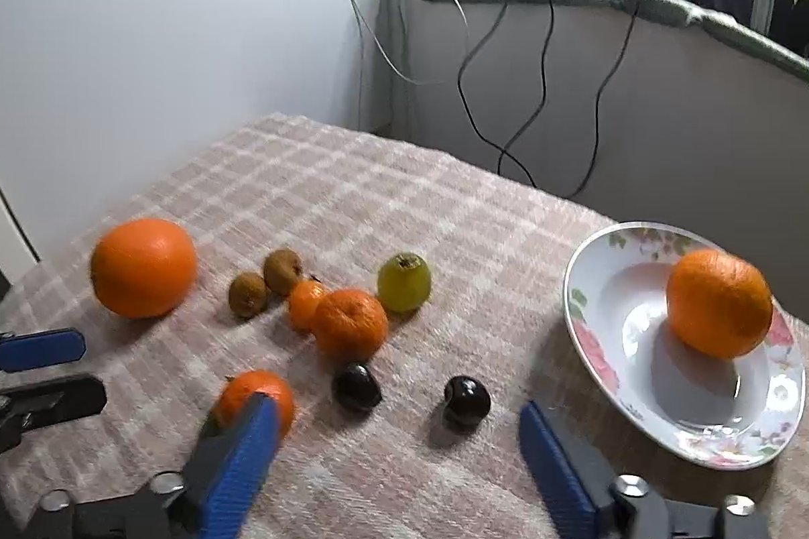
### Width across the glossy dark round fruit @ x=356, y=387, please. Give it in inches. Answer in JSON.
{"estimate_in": 0.8}

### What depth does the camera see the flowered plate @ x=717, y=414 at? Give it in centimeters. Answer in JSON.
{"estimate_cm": 17.4}

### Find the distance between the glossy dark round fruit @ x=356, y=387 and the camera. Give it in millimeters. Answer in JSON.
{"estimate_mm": 191}

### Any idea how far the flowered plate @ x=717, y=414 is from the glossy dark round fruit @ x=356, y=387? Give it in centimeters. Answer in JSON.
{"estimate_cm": 20.4}

